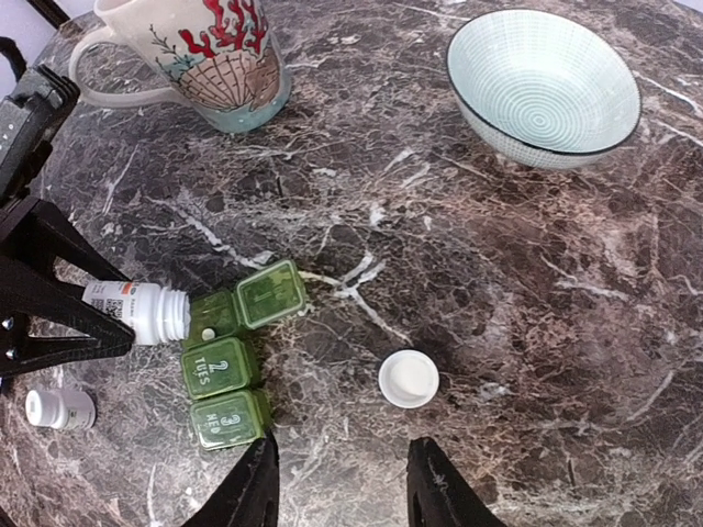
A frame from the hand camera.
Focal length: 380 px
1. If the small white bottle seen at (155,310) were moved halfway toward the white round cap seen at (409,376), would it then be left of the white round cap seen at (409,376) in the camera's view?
Yes
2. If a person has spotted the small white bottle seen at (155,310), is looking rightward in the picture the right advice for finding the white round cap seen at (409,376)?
Yes
